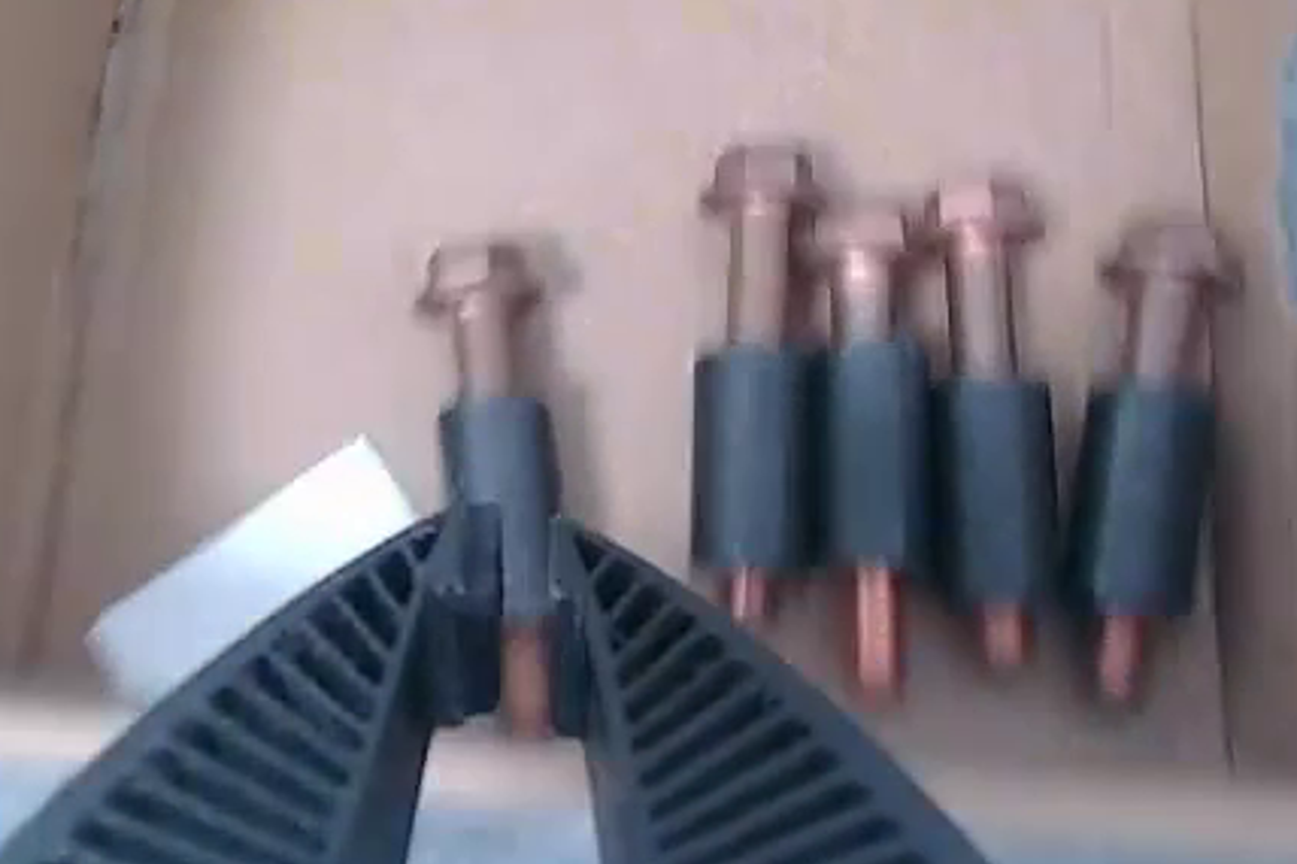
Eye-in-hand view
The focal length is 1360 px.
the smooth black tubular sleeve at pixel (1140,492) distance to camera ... 7.9 inches
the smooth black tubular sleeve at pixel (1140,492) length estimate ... 1.3 inches
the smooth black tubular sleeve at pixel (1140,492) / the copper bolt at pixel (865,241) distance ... 2.2 inches
